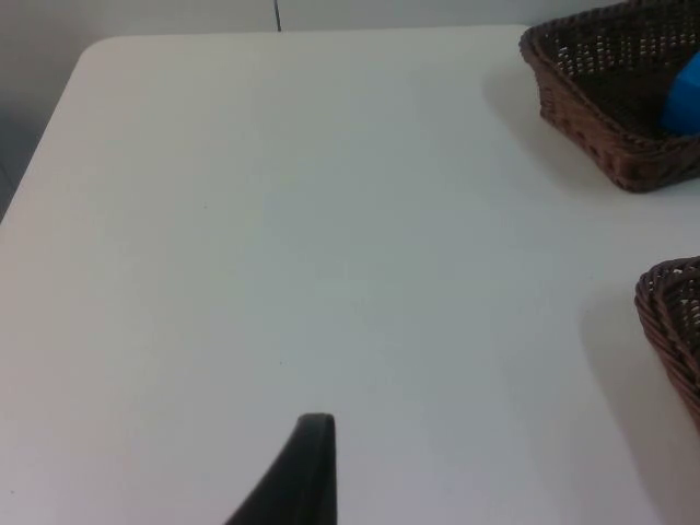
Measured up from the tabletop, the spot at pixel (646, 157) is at 6.1 cm.
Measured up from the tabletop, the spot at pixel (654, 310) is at 6.2 cm.
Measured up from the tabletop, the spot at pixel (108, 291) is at 0.0 cm.
